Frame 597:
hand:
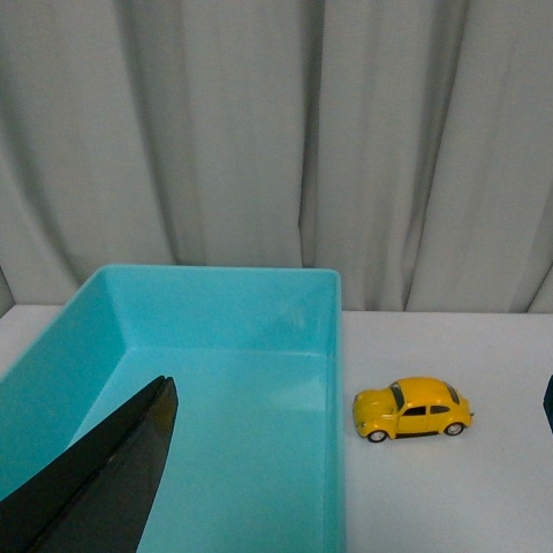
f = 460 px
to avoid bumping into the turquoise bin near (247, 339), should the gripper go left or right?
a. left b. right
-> b.
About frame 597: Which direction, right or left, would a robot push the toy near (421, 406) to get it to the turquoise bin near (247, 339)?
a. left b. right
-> a.
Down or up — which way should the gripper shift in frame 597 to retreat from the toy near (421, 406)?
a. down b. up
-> b.
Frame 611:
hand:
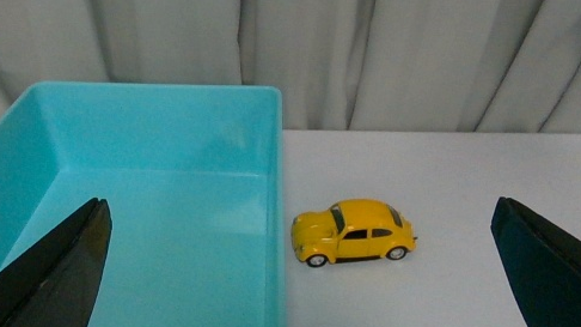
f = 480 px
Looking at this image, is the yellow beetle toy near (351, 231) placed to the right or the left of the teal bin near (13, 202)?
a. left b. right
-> b.
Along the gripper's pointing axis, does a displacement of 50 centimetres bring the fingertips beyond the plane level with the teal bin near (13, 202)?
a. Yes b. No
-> a.
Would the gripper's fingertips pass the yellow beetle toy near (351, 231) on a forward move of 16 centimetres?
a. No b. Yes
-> a.
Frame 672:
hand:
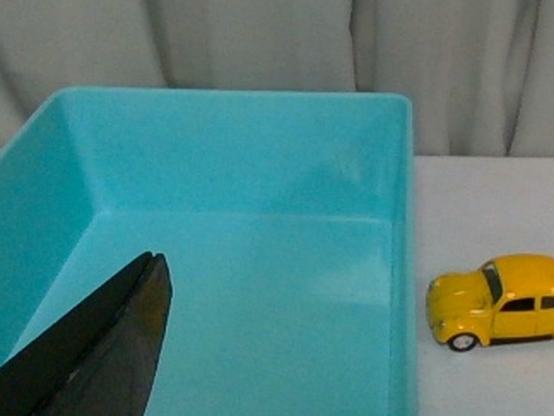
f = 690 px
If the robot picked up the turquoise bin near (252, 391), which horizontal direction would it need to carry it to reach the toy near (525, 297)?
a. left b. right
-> b.
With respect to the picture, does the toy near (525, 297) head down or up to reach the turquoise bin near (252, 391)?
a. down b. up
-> a.
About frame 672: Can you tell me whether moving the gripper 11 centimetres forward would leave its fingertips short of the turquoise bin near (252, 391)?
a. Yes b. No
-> a.
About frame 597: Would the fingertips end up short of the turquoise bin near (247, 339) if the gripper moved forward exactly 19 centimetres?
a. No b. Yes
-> b.
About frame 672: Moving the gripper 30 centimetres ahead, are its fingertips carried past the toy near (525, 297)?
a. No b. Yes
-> b.
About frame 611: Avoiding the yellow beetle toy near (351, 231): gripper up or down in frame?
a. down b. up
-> b.
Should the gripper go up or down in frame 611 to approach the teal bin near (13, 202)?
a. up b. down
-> b.
